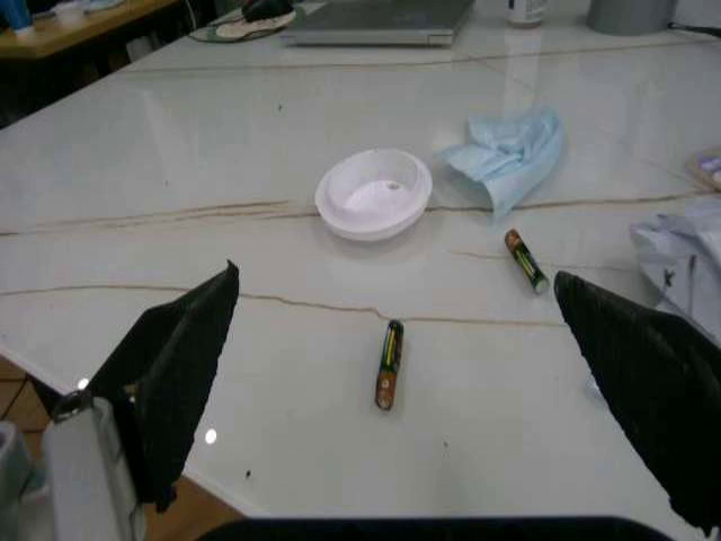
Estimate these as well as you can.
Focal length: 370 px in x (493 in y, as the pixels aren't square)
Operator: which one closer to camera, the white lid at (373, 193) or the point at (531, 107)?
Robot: The white lid at (373, 193).
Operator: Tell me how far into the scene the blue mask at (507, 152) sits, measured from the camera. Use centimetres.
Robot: 29.6 centimetres.
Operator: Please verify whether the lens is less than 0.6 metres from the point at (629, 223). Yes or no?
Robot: Yes.
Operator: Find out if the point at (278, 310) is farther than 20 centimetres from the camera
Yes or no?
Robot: Yes.
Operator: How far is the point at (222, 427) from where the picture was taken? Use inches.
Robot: 7.8 inches.
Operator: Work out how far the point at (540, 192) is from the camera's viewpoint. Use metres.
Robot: 0.287 metres.
